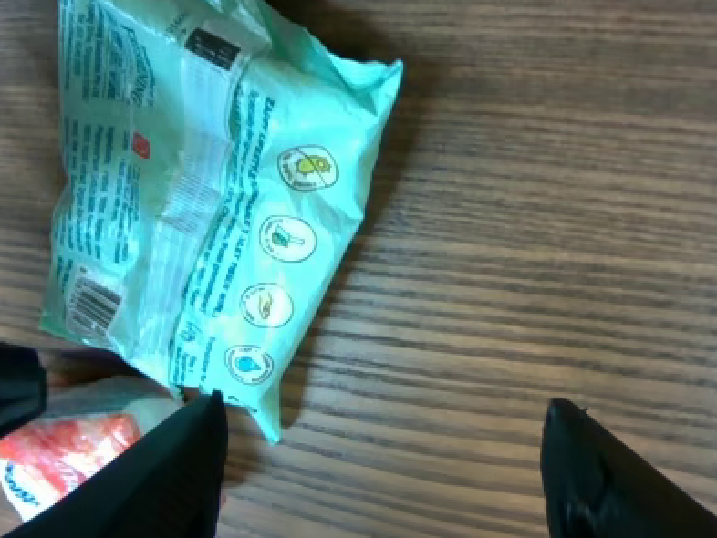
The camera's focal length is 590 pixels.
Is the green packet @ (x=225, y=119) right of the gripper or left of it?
left

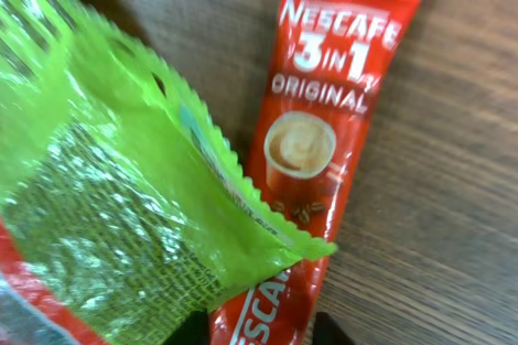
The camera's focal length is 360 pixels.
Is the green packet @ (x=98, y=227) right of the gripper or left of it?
left

